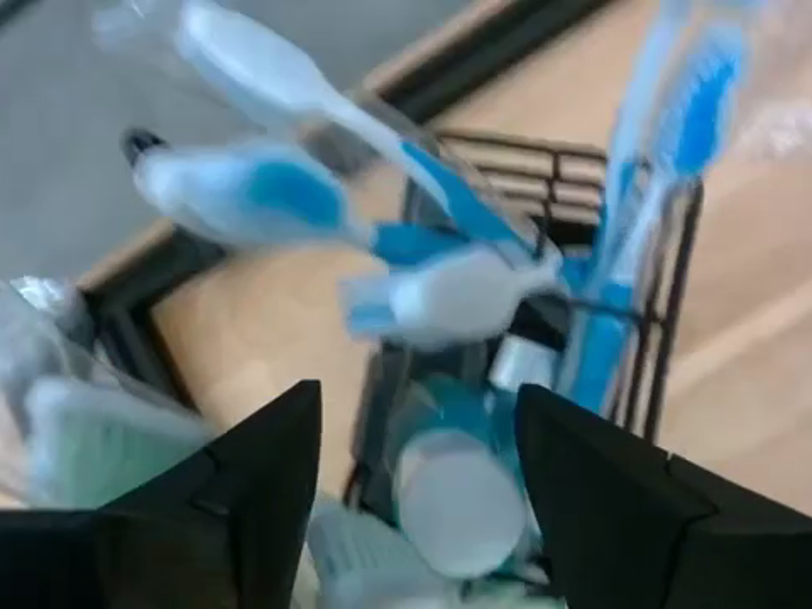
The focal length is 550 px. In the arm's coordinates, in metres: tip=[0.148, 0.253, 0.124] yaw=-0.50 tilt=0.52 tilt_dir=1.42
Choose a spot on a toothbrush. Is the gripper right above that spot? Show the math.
Toothbrush: at (592, 361)
Spot straight below the gripper: (450, 393)
Offset right in the picture ≈ 0.043 m
Offset up in the picture ≈ 0.010 m
Picture right, in the arm's axes = (cos(yaw), sin(yaw)) = (cos(-0.50), sin(-0.50)) = (0.878, -0.479)
Picture up, in the arm's axes = (-sin(yaw), cos(yaw)) = (0.479, 0.878)
Move = offset right × picture right + offset up × picture up = 0.043 × (0.878, -0.479) + 0.010 × (0.479, 0.878) = (0.043, -0.012) m
New position = tip + move = (0.148, 0.253) + (0.043, -0.012) = (0.191, 0.241) m
Distance to move = √(0.043² + (-0.012)²) = 0.045 m
Lined up (within 0.02 m)? 0.045 ≥ 0.02, so no
